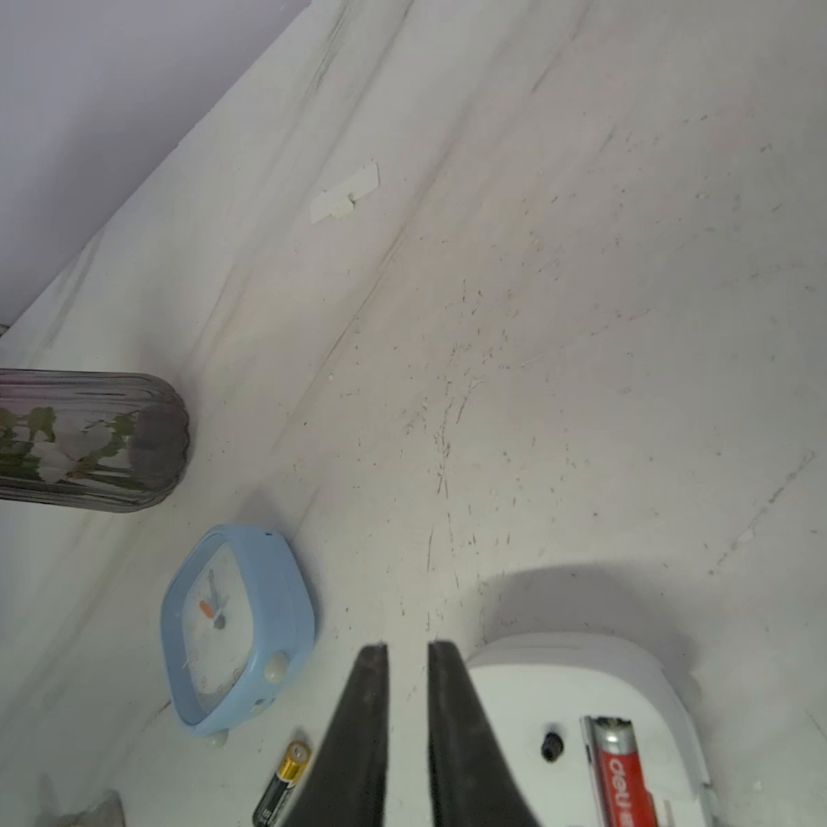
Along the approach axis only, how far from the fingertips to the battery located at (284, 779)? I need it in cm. 7.9 centimetres
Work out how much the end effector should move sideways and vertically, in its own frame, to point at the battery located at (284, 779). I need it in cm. 6.7 centimetres left and 19.9 centimetres down
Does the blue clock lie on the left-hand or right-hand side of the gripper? left
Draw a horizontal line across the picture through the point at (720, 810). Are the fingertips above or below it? above
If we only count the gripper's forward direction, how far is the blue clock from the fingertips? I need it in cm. 12.3 centimetres
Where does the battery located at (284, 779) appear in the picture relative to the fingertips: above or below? below
